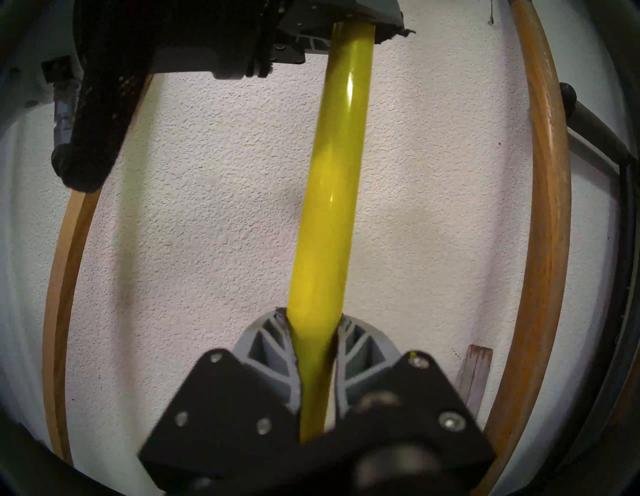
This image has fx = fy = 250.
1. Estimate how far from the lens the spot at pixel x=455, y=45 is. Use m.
0.231 m
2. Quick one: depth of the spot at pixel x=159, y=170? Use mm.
230 mm
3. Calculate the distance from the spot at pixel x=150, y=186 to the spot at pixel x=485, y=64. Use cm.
39.2 cm
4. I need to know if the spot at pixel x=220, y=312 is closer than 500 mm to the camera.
yes
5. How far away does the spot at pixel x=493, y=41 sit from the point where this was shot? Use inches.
9.1 in
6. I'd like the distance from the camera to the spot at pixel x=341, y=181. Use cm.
10.6 cm
